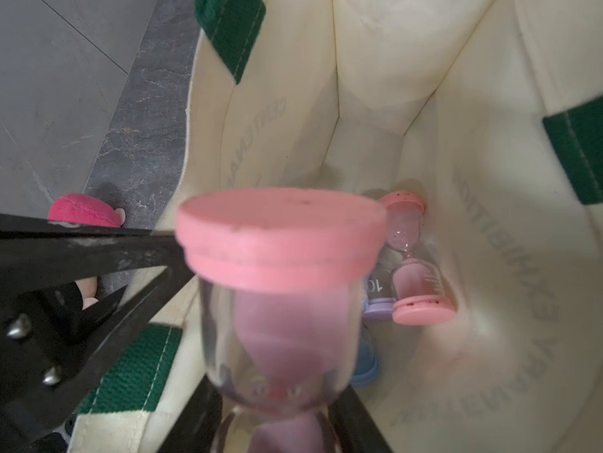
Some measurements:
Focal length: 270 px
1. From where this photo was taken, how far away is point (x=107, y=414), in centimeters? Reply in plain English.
Seen from the camera, point (x=107, y=414) lies at a depth of 11.4cm.
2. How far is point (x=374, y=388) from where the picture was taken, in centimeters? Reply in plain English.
The distance between the lens and point (x=374, y=388) is 22.9cm.
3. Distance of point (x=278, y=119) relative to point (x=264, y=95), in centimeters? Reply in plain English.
From point (x=264, y=95) to point (x=278, y=119) it is 2.8cm.
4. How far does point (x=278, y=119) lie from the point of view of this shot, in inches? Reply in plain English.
Along the camera's viewing axis, point (x=278, y=119) is 7.7in out.
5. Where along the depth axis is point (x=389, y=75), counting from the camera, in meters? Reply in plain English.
Seen from the camera, point (x=389, y=75) lies at a depth of 0.201m.
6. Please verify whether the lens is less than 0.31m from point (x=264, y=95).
Yep
